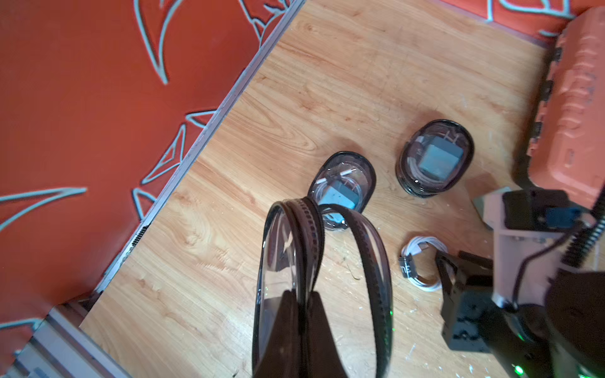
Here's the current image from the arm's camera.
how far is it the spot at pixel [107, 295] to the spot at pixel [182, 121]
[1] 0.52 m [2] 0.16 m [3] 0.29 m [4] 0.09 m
[3] 0.29 m
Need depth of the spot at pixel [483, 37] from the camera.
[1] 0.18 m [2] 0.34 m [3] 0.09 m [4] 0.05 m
[2] 0.34 m
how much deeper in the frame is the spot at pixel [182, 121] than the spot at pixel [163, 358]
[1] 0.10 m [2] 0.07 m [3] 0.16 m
[2] 0.07 m
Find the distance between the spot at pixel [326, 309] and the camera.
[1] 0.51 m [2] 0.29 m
[2] 0.29 m
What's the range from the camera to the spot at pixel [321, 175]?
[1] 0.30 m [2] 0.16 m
[1] 0.30 m
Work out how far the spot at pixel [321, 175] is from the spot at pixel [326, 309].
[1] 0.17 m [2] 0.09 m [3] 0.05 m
[1] 0.17 m
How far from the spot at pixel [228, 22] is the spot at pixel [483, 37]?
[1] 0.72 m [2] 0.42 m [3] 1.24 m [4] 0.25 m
[2] 0.42 m
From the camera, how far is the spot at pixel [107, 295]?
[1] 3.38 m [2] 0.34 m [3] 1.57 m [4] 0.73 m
[2] 0.34 m
